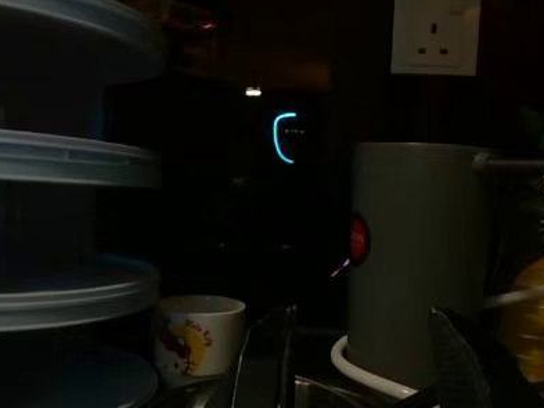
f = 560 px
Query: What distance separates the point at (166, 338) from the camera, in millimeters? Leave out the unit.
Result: 512
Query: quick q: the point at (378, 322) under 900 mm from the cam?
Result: yes
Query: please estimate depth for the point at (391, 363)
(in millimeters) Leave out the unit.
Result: 447
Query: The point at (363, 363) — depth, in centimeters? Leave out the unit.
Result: 46.5
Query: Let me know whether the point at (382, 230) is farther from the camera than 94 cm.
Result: no
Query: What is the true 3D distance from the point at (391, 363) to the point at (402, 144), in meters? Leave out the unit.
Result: 0.179
